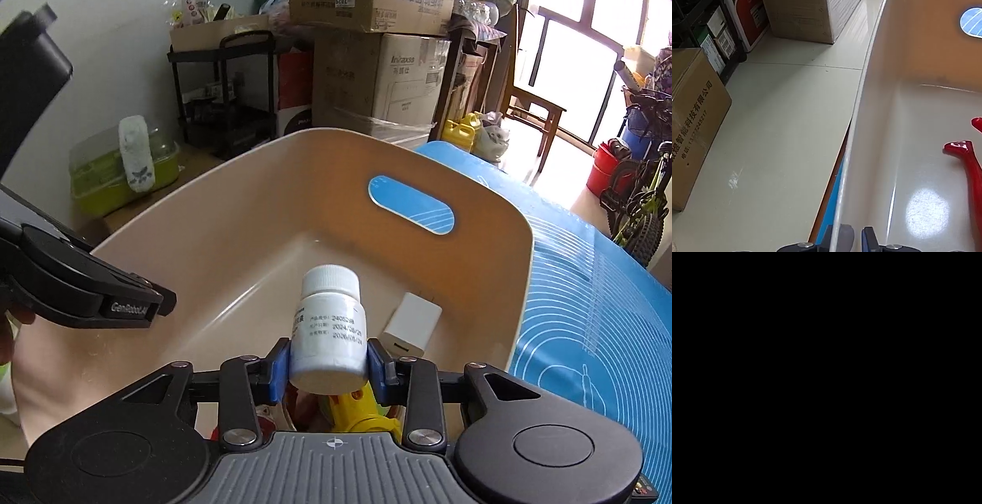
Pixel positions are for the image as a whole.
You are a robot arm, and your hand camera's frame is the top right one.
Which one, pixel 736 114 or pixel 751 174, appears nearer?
pixel 751 174

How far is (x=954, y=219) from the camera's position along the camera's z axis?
194 mm

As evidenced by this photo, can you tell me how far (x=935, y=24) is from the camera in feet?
0.735

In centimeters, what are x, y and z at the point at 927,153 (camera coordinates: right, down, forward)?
(8.1, 2.1, 22.9)

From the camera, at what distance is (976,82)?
252mm

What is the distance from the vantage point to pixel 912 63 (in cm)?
25.5

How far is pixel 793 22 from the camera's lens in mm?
953

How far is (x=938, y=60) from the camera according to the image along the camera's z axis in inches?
9.80

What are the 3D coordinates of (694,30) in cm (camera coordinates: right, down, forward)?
(-38.5, -28.6, 77.4)

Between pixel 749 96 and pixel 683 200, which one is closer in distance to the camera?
pixel 683 200

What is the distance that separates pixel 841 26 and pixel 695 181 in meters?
0.681

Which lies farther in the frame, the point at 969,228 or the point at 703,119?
the point at 703,119

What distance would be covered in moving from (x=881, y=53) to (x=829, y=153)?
23.35 inches

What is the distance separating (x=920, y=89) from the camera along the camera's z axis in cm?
26.5

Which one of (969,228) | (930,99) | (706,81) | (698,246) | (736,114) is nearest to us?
(969,228)

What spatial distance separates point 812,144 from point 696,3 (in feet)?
1.704

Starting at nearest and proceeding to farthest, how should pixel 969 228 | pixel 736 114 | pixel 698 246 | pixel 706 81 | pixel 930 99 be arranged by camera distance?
pixel 969 228
pixel 930 99
pixel 698 246
pixel 706 81
pixel 736 114

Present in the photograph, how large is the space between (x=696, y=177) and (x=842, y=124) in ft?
1.411

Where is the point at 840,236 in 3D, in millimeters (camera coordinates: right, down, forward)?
(4, 38, 97)

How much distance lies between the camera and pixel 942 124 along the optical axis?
24.2 cm

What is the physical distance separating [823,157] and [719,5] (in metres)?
0.564

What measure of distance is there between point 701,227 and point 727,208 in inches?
3.53

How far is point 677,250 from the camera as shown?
651 mm
